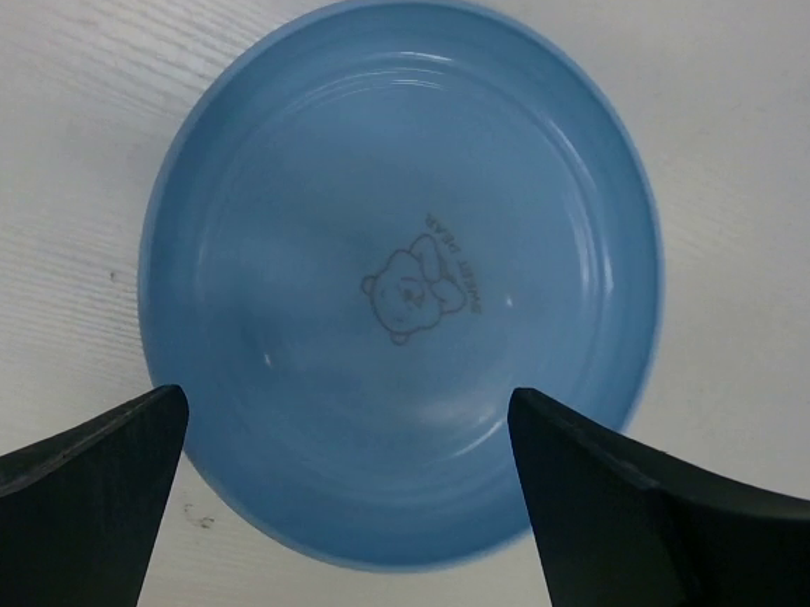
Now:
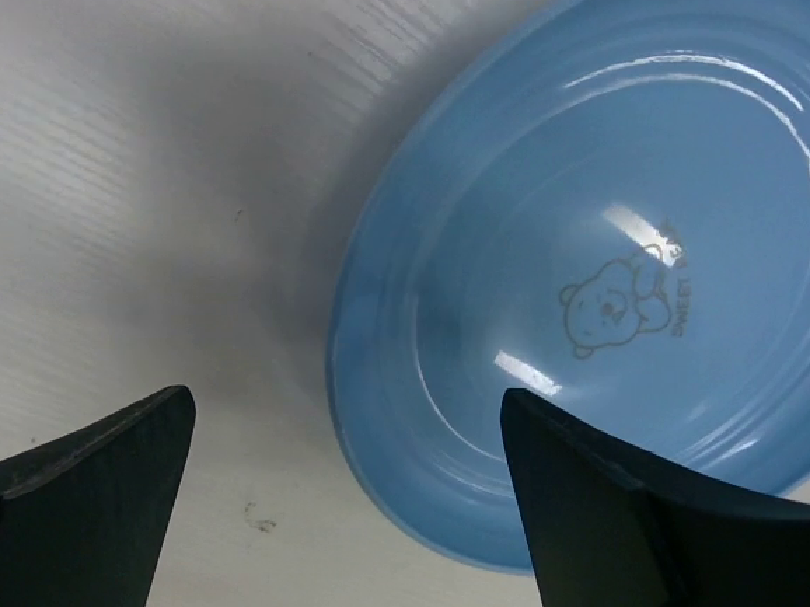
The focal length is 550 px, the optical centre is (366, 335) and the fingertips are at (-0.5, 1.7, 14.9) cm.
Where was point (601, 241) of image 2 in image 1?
[379, 235]
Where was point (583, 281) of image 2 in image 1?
[377, 272]
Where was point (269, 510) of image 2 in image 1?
[205, 509]
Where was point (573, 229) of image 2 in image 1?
[348, 228]
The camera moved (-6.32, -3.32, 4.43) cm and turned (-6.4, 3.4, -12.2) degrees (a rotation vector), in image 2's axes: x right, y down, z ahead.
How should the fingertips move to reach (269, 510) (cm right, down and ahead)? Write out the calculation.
In image 1: (205, 509)
Lens distortion: small
Without the rotation = (205, 509) rotated by (6.4, -3.4, 12.2) degrees = (147, 406)
Shift in x = 147 - 269 = -122 px
Pixels from centre = 147 - 366 = -219 px
Depth = (focal length * move right - pixels from centre * move ahead) / shift = (550 * (-6.32) - (-219) * 4.43) / (-122) = (-3476 - (-970.17)) / (-122) = -2505.83 / (-122) = 20.5 cm
Right of the camera = (x - centre x) * depth / focal length = (269 - 366) * 20.5 / 550 = -3.6 cm
Down from the camera = (y - centre y) * depth / focal length = (510 - 335) * 20.5 / 550 = 6.5 cm
From the fingertips = (right, down, depth) - fingertips = (-3.6, 6.5, 20.5) - (-0.5, 1.7, 14.9) = (-3.1, 4.8, 5.6) cm
Between the fingers? no
